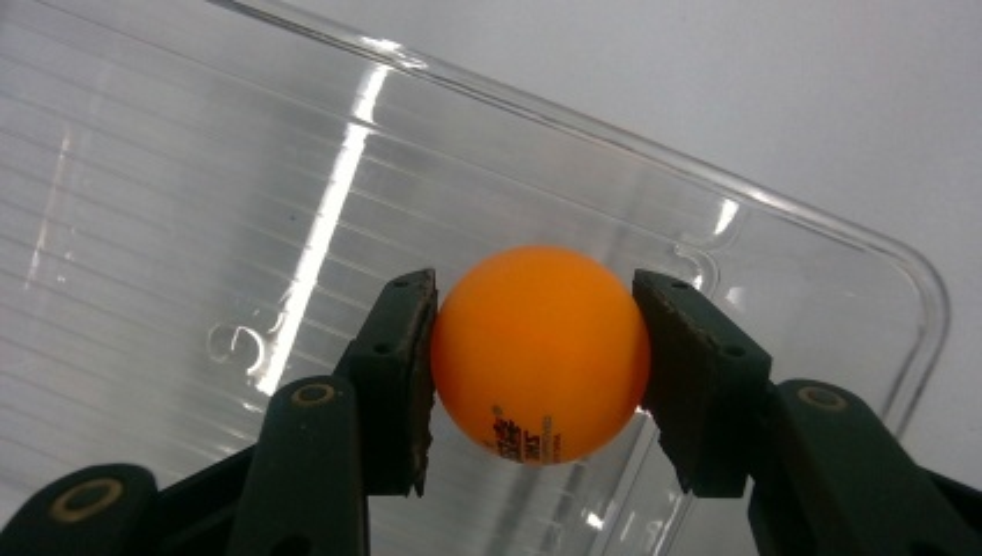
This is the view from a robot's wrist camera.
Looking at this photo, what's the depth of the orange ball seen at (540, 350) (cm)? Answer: I'd estimate 7.0 centimetres.
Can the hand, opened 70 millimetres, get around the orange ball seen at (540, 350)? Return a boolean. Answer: True
